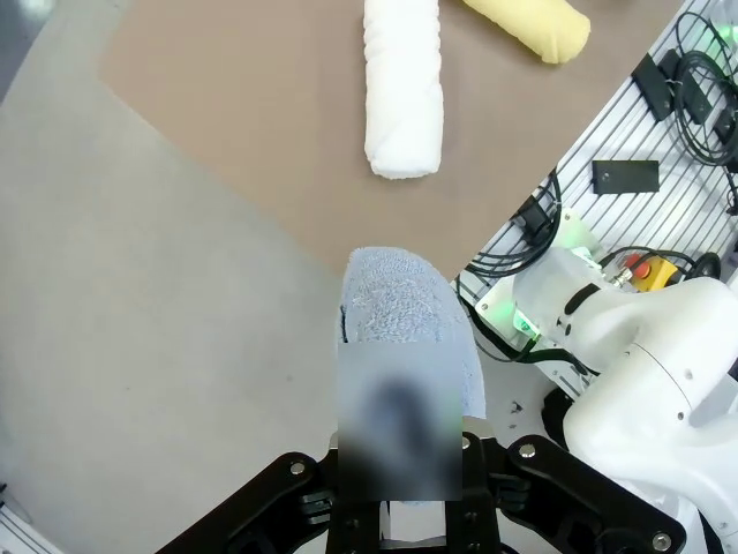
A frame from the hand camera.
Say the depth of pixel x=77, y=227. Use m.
It's 1.386 meters away.

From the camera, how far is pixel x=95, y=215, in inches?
The depth is 54.0 inches.

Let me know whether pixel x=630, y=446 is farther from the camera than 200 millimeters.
yes

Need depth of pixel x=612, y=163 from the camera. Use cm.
About 62.1 centimeters.

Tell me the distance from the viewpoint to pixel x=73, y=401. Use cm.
Roughly 162.6 centimeters.

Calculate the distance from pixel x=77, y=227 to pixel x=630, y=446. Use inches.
Just about 71.0 inches.

